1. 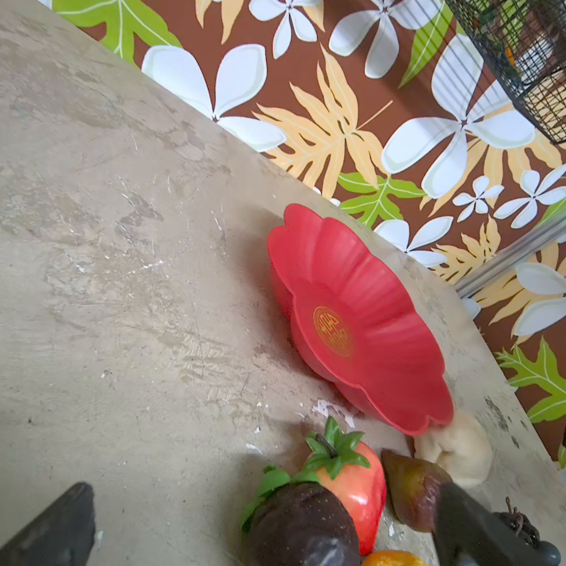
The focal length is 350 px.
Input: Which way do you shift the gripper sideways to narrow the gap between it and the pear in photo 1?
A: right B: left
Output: A
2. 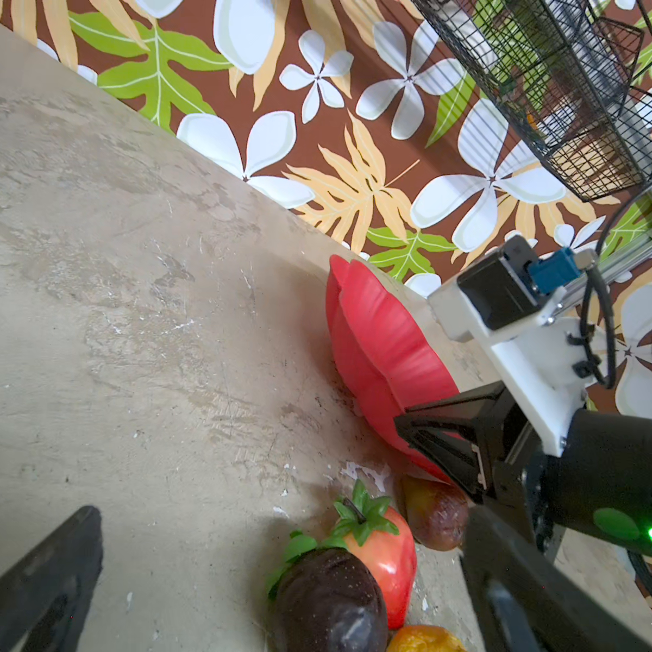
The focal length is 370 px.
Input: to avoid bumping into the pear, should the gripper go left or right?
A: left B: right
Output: A
